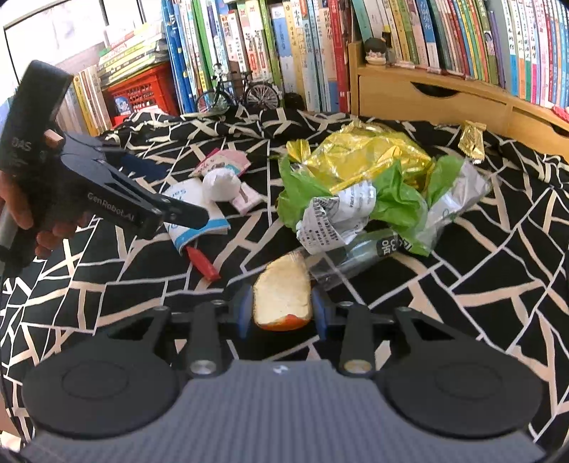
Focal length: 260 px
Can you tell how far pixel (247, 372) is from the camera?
Its depth is about 5.5 cm.
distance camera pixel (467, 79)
Estimated at 28.3 cm.
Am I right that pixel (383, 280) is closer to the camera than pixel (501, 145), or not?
Yes
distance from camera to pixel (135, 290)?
The depth is 20.6 cm.
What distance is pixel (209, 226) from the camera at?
Somewhere near 23.9 cm.
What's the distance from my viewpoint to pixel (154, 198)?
It's roughly 16.2 cm from the lens.
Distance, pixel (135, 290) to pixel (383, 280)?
Roughly 20.7 cm.
